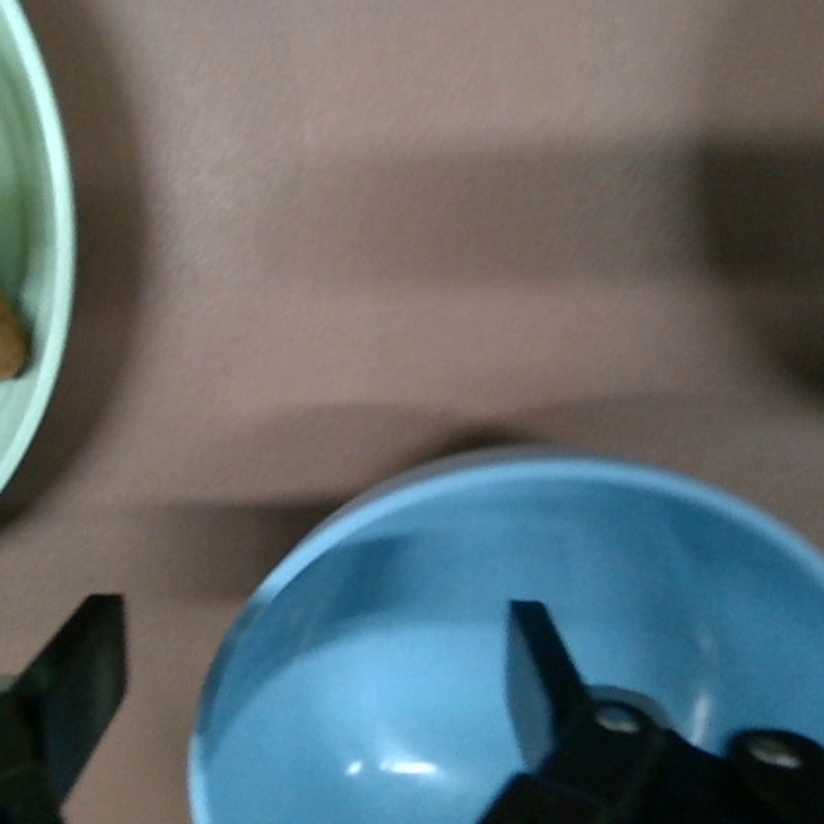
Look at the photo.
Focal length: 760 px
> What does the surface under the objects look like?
It is a plain brownish surface with shadows across it.
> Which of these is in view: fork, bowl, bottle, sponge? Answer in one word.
Bowl
> Which way should you move, and how far in each direction, so you point directly at the blue bowl at pixel <670, 571>?
right 8.3 centimetres, up 1.2 centimetres
> What distance is the blue bowl at pixel <670, 571> from the camera at?
roughly 17.8 centimetres
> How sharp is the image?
The image is somewhat blurry, with soft edges and little fine detail.
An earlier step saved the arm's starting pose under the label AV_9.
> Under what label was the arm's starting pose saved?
AV_9
